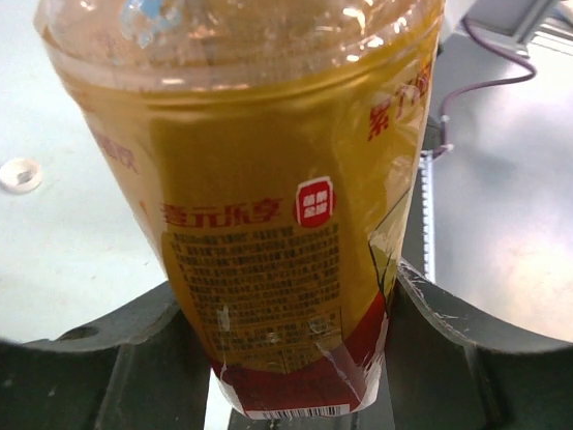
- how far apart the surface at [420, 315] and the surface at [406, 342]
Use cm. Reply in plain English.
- As the crow flies, the surface at [420, 315] to the surface at [406, 342] is 1.6 centimeters.
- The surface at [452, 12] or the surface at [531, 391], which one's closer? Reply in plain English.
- Between the surface at [531, 391] and the surface at [452, 12], the one that comes first in depth is the surface at [531, 391].
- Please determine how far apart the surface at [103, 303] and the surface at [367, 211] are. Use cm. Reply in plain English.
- The actual distance between the surface at [103, 303] and the surface at [367, 211] is close to 31.4 centimeters.
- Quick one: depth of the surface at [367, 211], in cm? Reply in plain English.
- From the viewpoint of this photo, the surface at [367, 211] is 7.0 centimeters away.
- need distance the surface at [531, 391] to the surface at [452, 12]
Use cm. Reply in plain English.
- The Euclidean distance from the surface at [531, 391] to the surface at [452, 12] measures 37.7 centimeters.
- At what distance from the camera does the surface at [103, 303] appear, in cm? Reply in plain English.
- The range from the camera to the surface at [103, 303] is 33.1 centimeters.
